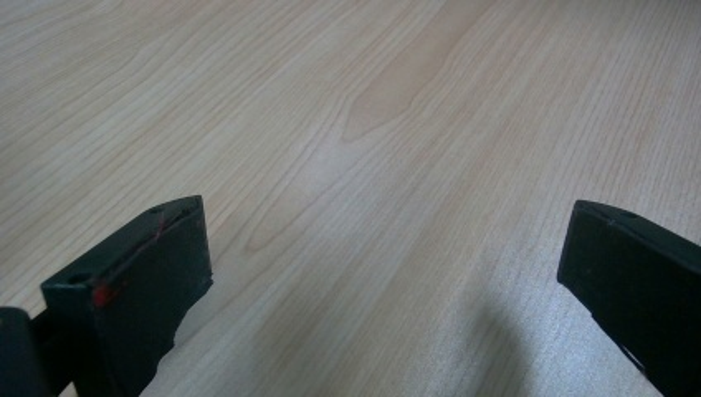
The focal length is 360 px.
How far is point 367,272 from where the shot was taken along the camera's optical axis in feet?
0.395

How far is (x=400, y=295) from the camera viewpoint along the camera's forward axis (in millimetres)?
116

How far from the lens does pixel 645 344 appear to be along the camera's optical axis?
0.226ft

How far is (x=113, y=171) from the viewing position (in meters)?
0.150

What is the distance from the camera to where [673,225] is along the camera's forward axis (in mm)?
123

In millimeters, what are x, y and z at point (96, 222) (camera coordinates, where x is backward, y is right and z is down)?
(-137, -97, 9)

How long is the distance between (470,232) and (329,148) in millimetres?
65

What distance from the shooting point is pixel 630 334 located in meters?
0.072

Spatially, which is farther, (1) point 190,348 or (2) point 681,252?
(1) point 190,348

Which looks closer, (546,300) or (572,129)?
(546,300)

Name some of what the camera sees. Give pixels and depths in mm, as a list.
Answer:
- tabletop [372, 124]: 155 mm

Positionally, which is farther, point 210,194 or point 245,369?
point 210,194

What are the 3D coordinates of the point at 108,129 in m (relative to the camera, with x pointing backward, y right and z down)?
(-0.162, -0.110, -0.031)

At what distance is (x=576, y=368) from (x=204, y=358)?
0.110 m

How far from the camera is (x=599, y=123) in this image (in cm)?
14.9

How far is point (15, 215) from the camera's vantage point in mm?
140

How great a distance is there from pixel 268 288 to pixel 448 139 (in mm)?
92

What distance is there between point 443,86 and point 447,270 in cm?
8.9
